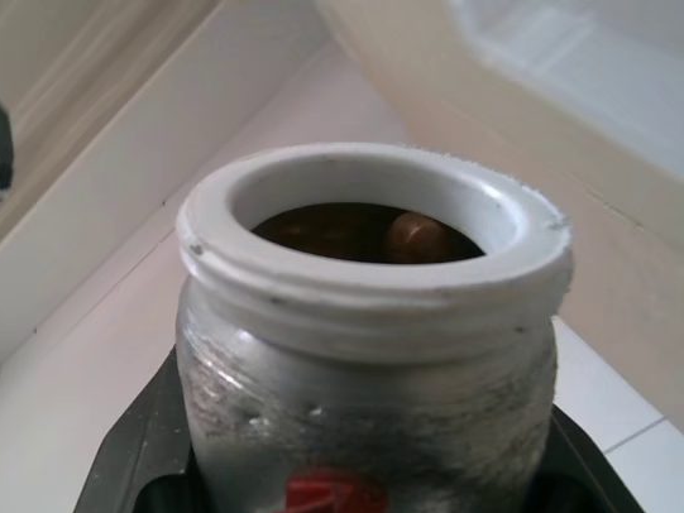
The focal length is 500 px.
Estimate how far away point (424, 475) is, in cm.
5.5
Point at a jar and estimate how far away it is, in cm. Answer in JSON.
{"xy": [396, 378], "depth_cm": 5.2}
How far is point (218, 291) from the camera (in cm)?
5.3
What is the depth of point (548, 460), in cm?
6.3
